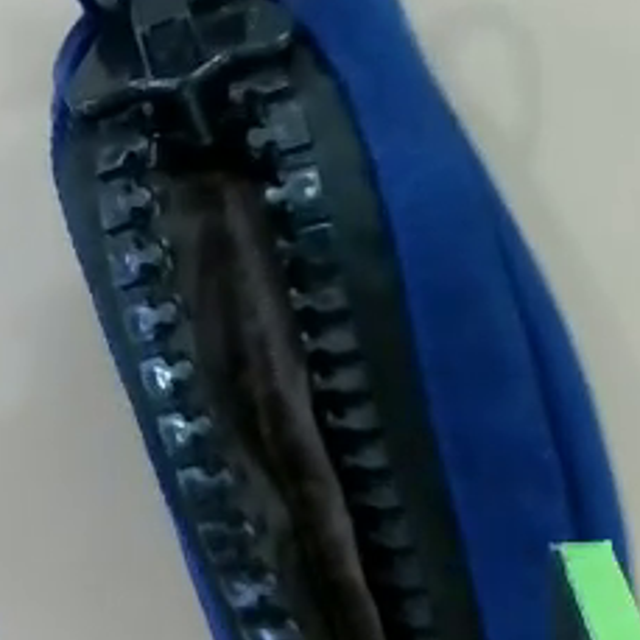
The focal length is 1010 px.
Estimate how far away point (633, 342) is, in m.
0.23
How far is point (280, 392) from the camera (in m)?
0.14
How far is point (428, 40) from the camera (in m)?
0.22
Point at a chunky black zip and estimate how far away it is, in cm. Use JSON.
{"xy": [208, 127], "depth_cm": 14.3}
